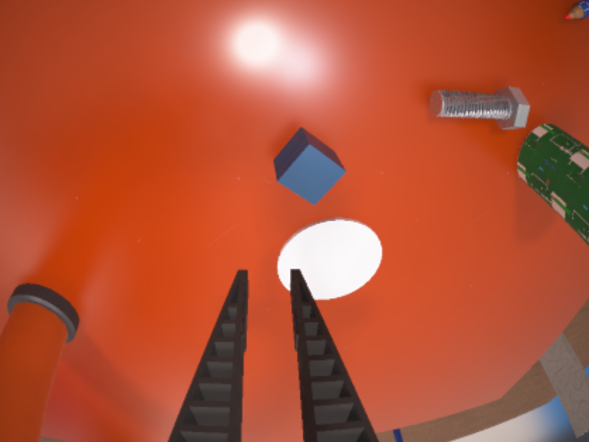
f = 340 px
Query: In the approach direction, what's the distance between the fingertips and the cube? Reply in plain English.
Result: Looking down the gripper's axis, the fingertips are behind the cube by 79 millimeters.
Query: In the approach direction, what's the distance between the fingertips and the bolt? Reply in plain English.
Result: Looking down the gripper's axis, the fingertips are behind the bolt by 95 millimeters.
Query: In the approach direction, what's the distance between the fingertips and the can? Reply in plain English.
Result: Looking down the gripper's axis, the fingertips are behind the can by 40 millimeters.
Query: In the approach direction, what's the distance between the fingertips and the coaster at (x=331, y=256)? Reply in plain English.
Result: Looking down the gripper's axis, the fingertips are behind the coaster by 114 millimeters.
